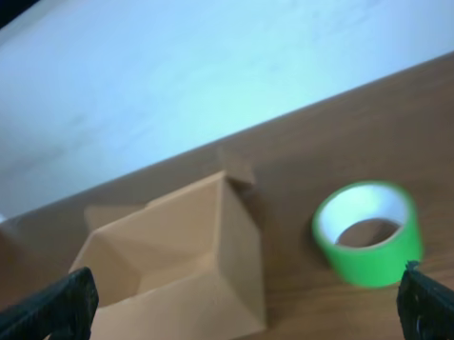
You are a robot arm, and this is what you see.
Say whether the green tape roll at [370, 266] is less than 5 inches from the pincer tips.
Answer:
no
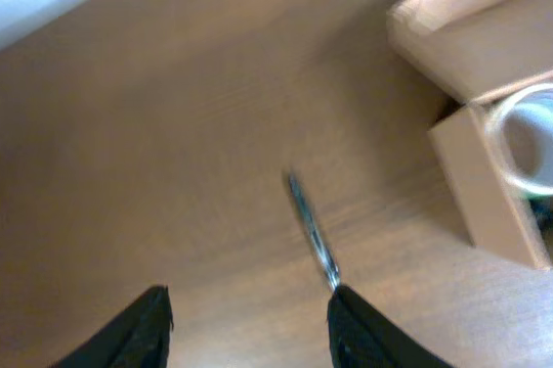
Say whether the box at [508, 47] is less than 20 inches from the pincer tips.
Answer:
yes
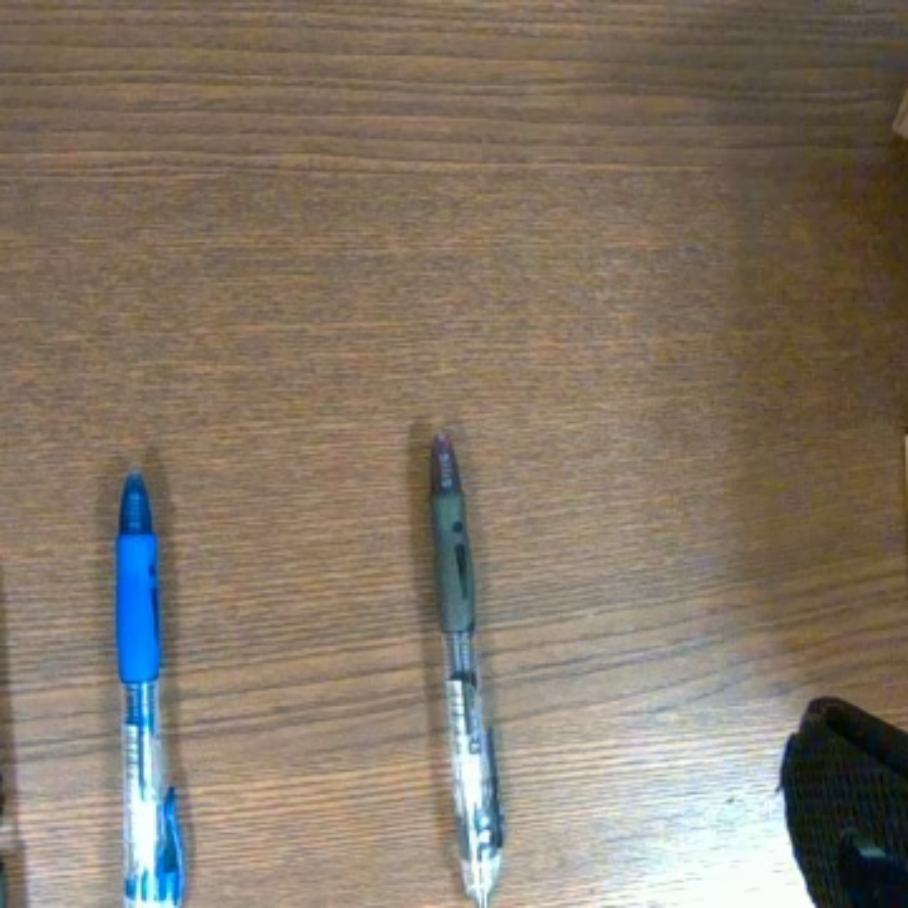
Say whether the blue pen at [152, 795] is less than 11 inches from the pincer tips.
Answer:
yes
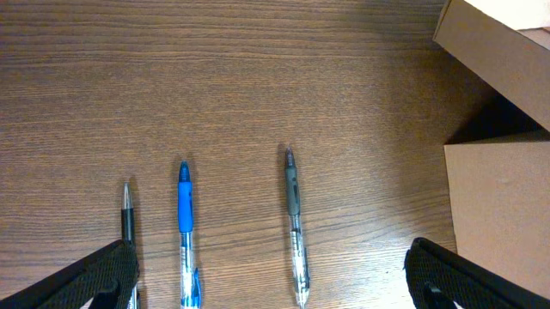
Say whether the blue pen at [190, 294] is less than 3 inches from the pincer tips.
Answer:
no
